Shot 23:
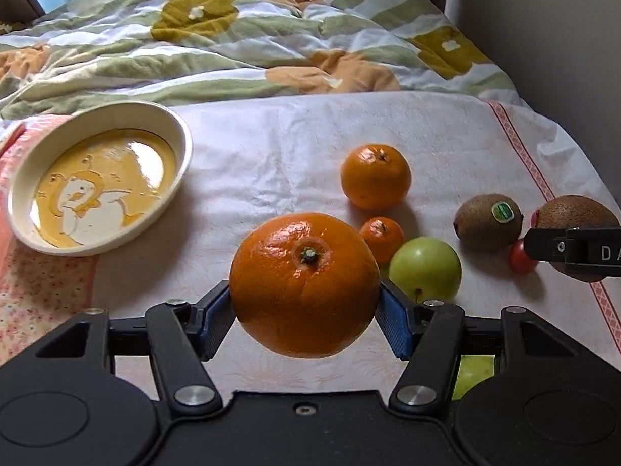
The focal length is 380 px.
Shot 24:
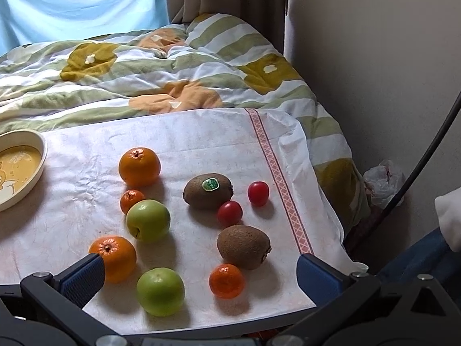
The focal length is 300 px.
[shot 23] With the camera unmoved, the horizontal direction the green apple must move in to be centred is left.
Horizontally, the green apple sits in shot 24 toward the left.
